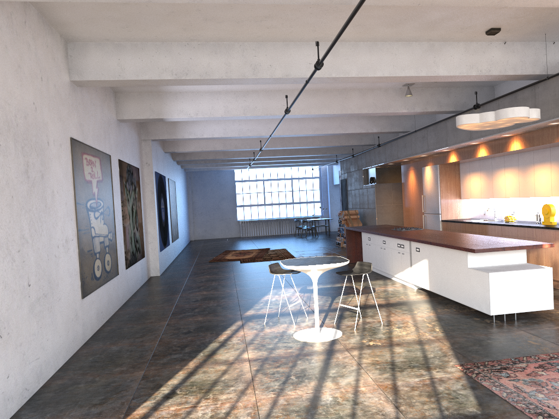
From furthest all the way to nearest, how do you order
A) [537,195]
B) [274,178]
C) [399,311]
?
[274,178], [537,195], [399,311]

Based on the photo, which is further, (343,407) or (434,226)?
(434,226)

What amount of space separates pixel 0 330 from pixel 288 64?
15.8 feet

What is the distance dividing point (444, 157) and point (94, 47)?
8.29 metres

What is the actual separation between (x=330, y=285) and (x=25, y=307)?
6054 mm

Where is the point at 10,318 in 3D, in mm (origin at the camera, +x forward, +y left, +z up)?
(4232, 2533, -866)

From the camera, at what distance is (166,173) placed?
15433mm

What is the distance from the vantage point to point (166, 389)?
15.0 feet

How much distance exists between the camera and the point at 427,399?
4.03 m

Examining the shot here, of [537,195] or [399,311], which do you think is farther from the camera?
[537,195]

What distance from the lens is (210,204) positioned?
83.1 feet

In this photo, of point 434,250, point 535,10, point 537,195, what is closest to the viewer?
point 535,10

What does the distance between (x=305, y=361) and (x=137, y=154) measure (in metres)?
7.96

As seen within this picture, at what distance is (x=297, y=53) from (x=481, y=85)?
530 centimetres

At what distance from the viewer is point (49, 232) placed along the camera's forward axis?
17.4ft

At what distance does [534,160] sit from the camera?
9.30 meters

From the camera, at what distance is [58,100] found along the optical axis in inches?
232

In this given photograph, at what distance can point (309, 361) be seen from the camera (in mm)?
5123

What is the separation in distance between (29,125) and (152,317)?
3.74 meters

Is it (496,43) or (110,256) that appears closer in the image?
(496,43)

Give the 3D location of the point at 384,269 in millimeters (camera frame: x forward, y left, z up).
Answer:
(10223, -1788, -1041)

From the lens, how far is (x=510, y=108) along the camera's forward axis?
634 cm

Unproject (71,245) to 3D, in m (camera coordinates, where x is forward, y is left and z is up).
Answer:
(6.04, 2.86, -0.31)
